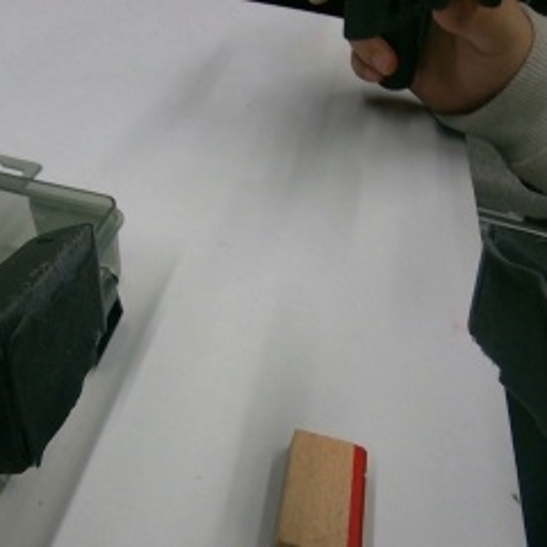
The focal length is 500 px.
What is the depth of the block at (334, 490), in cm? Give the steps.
Actual span ≈ 2.6 cm
Opposite edges: (283, 488), (365, 492)
Span in pixels = √((365 − 283)² + (492 − 488)²) = 82 px
Depth = focal length × actual span ÷ span in pixels = 500 × 2.6 ÷ 82 = 15.9 cm
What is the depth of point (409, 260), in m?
0.251
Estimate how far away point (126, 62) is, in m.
0.356
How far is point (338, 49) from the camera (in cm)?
41.1
